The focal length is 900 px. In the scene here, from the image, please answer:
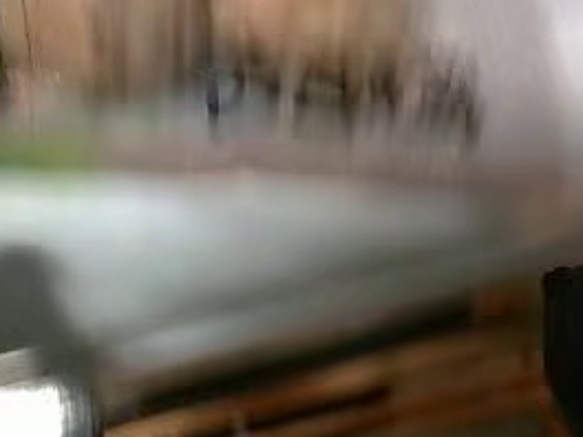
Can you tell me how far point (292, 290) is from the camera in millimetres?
137

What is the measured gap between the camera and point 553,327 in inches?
4.03

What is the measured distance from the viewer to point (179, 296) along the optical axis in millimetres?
133

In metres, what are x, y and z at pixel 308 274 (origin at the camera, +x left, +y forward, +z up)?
(-0.002, 0.136, -0.009)

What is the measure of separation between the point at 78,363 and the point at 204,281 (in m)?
0.023

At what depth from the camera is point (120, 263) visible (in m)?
0.129

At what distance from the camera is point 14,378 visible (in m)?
0.123

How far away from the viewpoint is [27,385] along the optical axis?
0.117 m

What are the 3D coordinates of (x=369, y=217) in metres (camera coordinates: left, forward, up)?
(-0.011, 0.134, 0.000)

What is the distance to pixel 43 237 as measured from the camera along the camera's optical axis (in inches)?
4.94

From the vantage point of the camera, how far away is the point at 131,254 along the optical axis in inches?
5.08

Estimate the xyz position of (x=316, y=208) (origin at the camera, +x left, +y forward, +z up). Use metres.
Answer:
(-0.003, 0.132, 0.001)

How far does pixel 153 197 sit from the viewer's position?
0.127m
